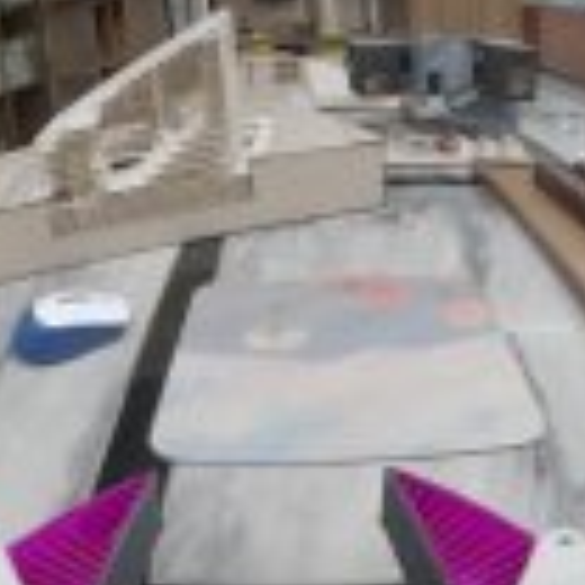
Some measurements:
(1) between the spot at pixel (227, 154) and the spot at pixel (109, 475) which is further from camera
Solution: the spot at pixel (227, 154)
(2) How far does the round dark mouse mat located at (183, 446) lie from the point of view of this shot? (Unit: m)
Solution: round dark mouse mat not found
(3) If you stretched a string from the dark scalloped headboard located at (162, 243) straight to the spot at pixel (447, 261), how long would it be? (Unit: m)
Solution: not visible
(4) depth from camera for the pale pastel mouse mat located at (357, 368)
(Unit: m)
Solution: 0.349 metres
